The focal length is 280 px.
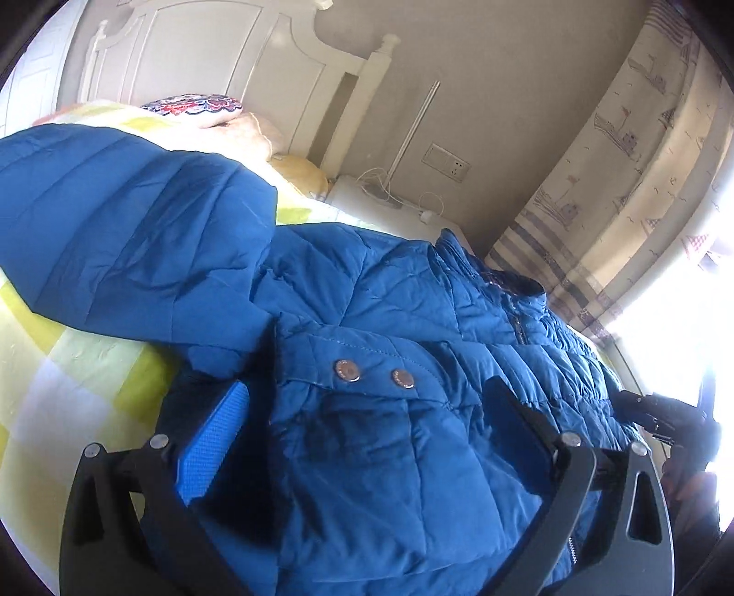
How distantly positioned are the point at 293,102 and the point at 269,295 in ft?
3.077

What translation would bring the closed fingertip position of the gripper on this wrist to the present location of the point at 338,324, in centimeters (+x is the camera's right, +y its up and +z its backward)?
(-1.8, 2.0, -5.8)

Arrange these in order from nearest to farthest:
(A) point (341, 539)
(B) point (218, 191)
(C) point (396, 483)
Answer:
(A) point (341, 539), (C) point (396, 483), (B) point (218, 191)

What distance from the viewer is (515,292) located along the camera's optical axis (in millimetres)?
344

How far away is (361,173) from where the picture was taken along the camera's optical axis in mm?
961

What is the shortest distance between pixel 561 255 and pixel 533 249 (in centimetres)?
9.9

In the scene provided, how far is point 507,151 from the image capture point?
2.857ft

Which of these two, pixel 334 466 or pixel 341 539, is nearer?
pixel 341 539

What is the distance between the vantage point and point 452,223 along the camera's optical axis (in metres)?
1.044

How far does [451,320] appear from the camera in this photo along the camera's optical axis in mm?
246

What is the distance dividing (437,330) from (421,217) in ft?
2.474

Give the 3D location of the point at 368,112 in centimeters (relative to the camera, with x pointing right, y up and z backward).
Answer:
(0.8, 65.7, -82.0)

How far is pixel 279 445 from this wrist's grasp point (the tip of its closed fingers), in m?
0.054

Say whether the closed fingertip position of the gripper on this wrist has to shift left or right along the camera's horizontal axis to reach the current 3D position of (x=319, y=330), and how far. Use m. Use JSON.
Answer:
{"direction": "left", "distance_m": 0.023}

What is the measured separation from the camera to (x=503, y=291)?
33.8 centimetres

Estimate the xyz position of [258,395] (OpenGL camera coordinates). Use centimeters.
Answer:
(-4.5, -3.9, -10.8)

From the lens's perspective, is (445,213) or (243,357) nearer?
(243,357)

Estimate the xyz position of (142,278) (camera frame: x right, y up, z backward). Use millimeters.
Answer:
(-113, 12, -110)

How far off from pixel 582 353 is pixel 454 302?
0.259 metres

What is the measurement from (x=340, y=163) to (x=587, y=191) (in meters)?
0.844

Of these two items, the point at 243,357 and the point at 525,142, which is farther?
the point at 525,142

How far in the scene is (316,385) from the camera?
0.364ft

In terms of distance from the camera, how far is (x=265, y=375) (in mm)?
120

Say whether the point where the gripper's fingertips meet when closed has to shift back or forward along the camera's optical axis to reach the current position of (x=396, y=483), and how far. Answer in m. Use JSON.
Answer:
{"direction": "back", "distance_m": 0.047}

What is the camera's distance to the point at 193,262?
125mm

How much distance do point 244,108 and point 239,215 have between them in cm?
96.6

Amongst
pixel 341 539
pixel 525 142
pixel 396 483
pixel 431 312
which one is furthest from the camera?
pixel 525 142
